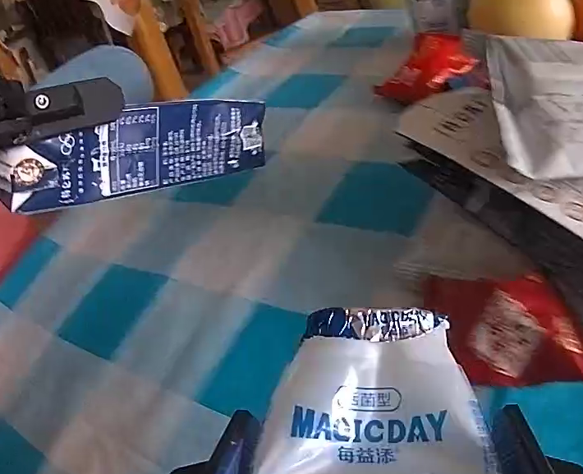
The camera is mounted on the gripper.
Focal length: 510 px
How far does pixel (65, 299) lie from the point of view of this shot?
281 millimeters
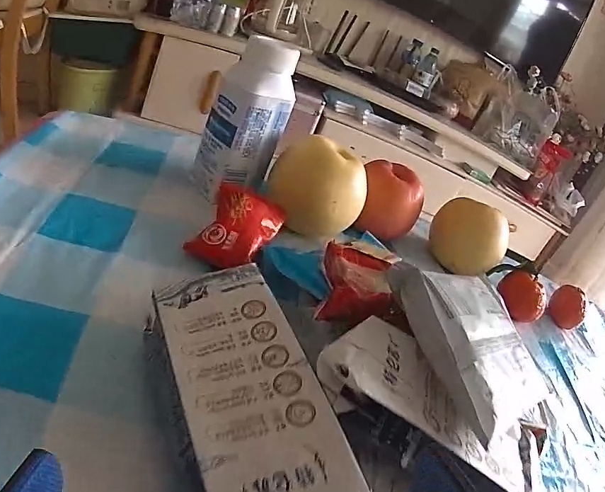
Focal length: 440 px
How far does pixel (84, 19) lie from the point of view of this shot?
1140 millimeters
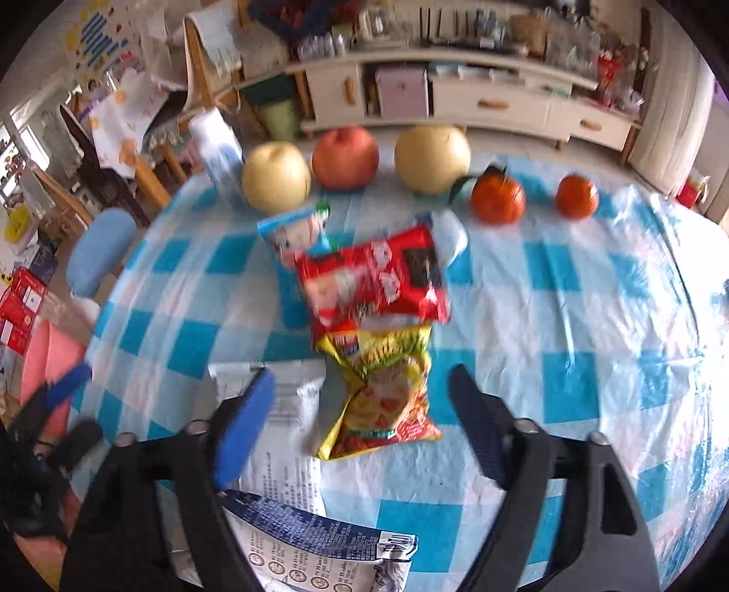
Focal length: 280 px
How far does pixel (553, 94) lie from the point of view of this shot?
759 millimeters
